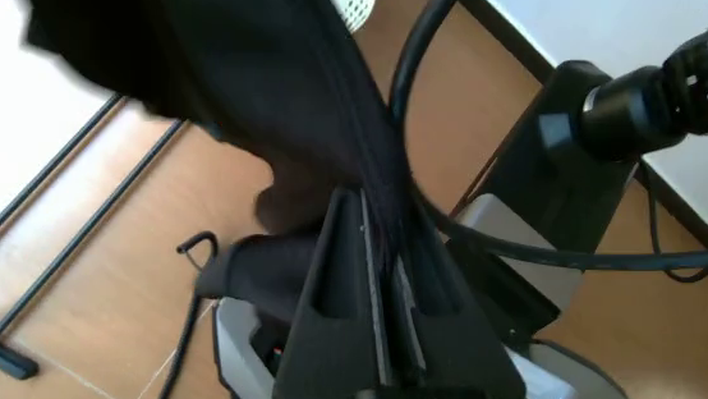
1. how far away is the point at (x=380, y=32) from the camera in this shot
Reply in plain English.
The point at (x=380, y=32) appears at a camera distance of 4.5 feet.
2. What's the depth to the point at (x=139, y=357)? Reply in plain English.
By my estimate, the point at (x=139, y=357) is 3.3 feet from the camera.
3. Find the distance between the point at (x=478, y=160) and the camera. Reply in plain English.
The distance between the lens and the point at (x=478, y=160) is 4.6 feet.
